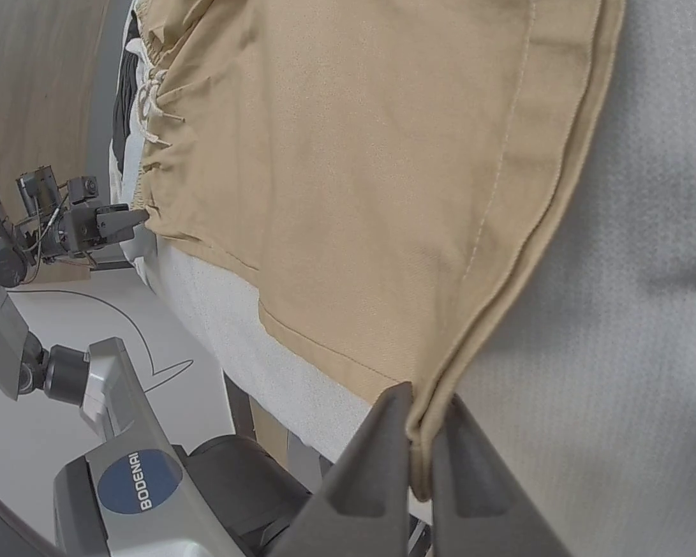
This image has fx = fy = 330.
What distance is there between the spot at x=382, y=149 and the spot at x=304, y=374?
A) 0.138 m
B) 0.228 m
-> A) 0.138 m
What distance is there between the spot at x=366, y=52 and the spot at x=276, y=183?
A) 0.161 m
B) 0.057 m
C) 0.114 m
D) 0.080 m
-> D) 0.080 m
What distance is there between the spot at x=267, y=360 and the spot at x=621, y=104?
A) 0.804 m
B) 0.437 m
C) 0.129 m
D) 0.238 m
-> D) 0.238 m
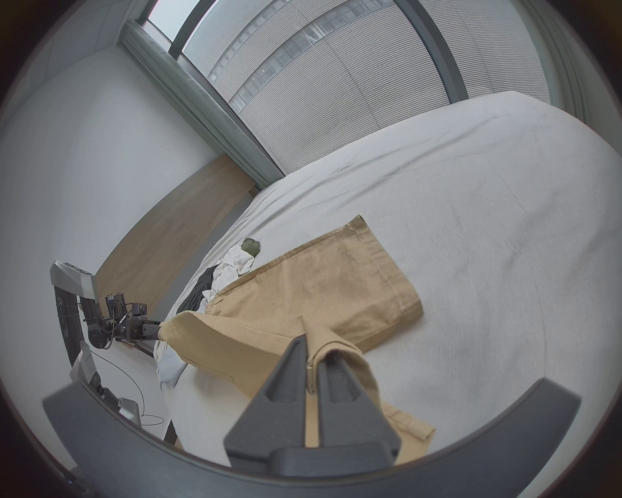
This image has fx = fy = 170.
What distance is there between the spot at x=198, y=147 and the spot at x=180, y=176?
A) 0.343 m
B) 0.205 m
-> A) 0.343 m
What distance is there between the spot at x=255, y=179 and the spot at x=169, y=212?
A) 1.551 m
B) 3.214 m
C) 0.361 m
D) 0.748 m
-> D) 0.748 m
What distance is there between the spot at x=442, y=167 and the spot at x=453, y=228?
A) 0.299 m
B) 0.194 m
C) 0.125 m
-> B) 0.194 m
